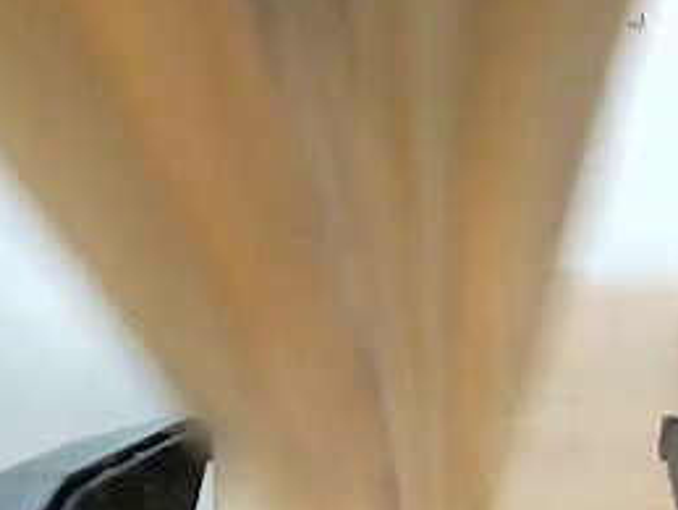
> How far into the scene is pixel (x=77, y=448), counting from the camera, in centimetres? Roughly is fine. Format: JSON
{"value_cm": 8}
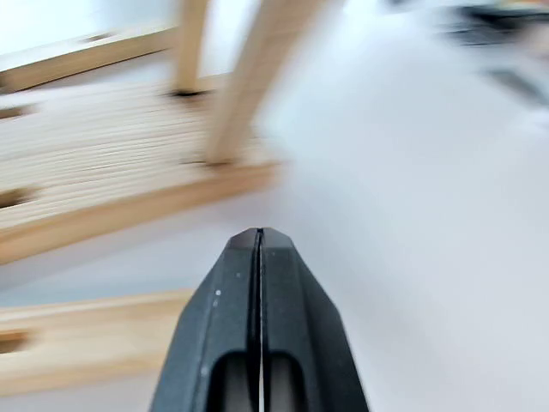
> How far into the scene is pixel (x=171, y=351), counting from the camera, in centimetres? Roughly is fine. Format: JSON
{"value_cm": 6}
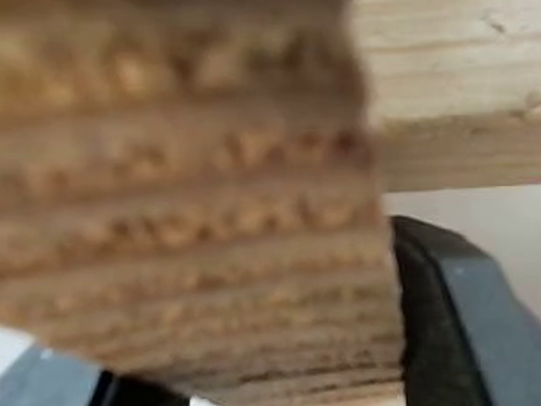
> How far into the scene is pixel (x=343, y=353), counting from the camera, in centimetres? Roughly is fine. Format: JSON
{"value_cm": 7}
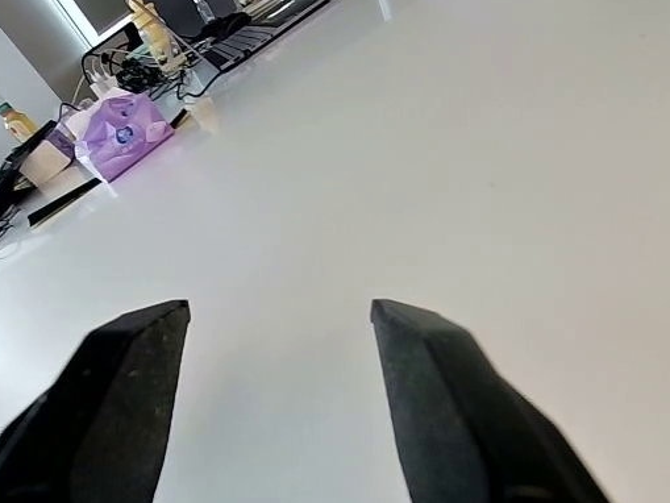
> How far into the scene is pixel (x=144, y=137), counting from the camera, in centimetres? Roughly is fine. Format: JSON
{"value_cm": 52}
